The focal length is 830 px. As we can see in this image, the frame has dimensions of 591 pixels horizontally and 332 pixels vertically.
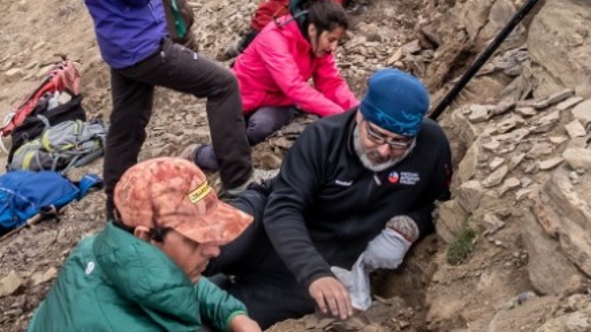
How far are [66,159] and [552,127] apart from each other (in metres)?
6.13

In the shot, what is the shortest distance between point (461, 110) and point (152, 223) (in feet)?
12.3

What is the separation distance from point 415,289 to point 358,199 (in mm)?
771

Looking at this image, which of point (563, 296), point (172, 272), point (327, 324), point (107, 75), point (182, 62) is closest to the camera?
point (172, 272)

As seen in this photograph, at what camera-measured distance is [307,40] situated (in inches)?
300

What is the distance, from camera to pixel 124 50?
6648 mm

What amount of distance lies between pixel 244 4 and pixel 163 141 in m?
3.05

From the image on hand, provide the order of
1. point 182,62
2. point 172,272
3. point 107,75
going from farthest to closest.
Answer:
1. point 107,75
2. point 182,62
3. point 172,272

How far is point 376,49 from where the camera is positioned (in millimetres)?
9500

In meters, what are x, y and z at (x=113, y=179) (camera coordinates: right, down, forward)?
(-1.66, 0.12, 7.52)

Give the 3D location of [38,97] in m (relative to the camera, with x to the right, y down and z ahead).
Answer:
(-3.55, -0.95, 11.25)

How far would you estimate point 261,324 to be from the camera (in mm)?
6189

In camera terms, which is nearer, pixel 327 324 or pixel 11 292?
pixel 327 324

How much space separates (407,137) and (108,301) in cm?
272

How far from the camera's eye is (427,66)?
8.61 m

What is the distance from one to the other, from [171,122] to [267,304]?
4.24 meters

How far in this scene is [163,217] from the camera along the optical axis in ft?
12.1

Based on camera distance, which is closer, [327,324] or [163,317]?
[163,317]

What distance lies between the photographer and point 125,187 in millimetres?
3779

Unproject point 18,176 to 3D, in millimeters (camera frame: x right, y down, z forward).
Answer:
(-3073, 116, 9091)

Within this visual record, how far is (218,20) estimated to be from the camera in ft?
38.1

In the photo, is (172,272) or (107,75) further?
(107,75)

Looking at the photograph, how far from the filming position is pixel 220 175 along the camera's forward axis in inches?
306
